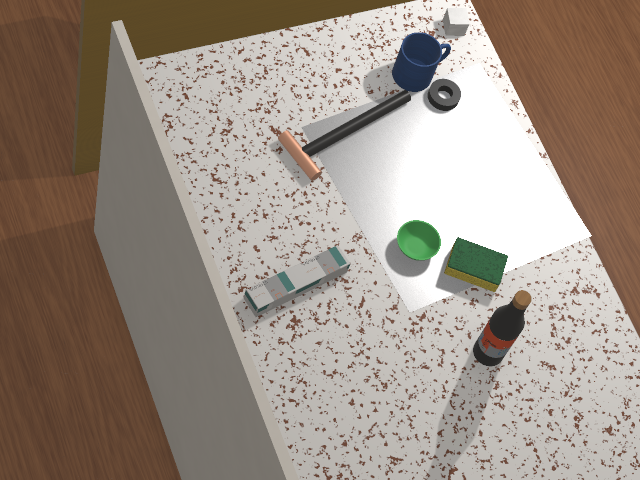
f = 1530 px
Question: Depth of the bottle at <502, 330> from the viewer (cm)? Answer in JSON.
Answer: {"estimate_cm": 274}

Question: Could you estimate how far the mug at <418, 61> is from the camera (cm)? Answer in JSON.
Answer: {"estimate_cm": 316}

Question: Checking: how far is the bowl at <418, 240> from my camera right now (cm)? Answer in JSON.
Answer: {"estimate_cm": 296}

Question: Which is nearer to the camera, would you say: the surface at <312, 199> or the surface at <38, 142>? Answer in JSON.
Answer: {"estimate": "surface at <312, 199>"}

Question: Checking: how far is the surface at <549, 163> from my camera right now (cm)? Answer in JSON.
Answer: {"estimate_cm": 310}

Question: Would you say the surface at <11, 367> sits under 800 centimeters away from the camera? Answer in JSON.
Answer: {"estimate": true}

